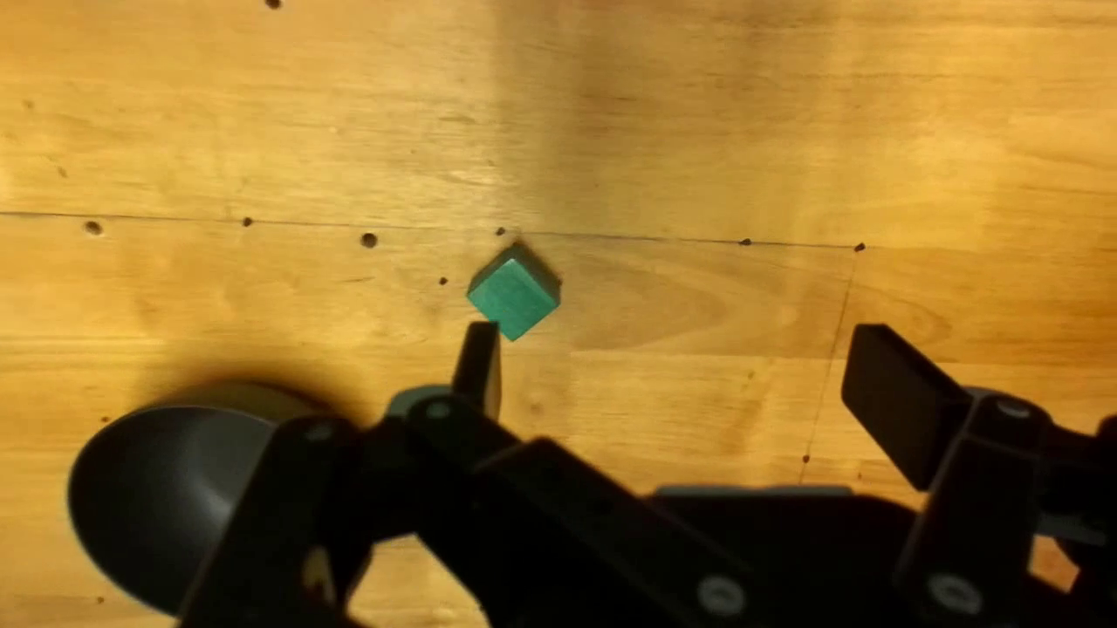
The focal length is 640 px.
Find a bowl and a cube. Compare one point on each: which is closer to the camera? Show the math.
Bowl: pixel (167, 497), depth ≈ 43.7 cm
Cube: pixel (514, 296), depth ≈ 36.5 cm
Depths: 36.5 < 43.7
Closer: cube
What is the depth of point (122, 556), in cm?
42.0
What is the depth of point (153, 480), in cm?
42.8
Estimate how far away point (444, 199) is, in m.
0.371
